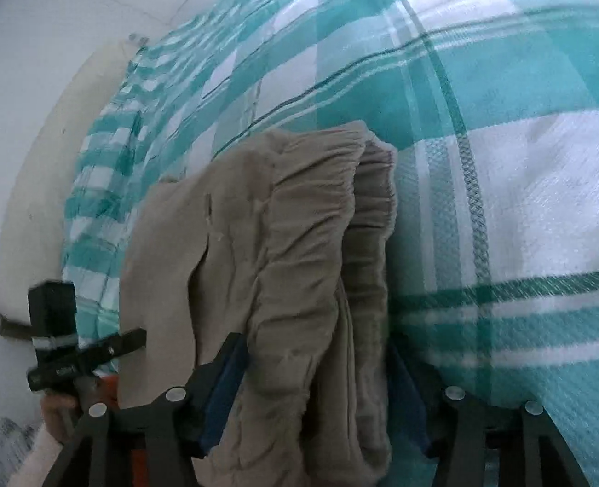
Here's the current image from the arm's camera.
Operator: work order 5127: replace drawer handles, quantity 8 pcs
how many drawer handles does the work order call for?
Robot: it calls for 8 pcs.
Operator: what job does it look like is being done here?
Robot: it looks like a piece of clothing is being folded or handled with grippers.
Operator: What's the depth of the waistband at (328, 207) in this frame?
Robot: The distance from the camera to the waistband at (328, 207) is 11.1 cm.
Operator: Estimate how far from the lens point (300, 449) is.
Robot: In camera coordinates, point (300, 449) has a depth of 8.9 cm.
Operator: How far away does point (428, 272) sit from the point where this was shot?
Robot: Point (428, 272) appears at a camera distance of 10.6 cm.
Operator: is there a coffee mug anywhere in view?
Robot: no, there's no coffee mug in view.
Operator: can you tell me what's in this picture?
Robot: a folded grayish-brown piece of clothing lies on teal and white plaid fabric, with black gripper fingers at the bottom and another black device off to the left.
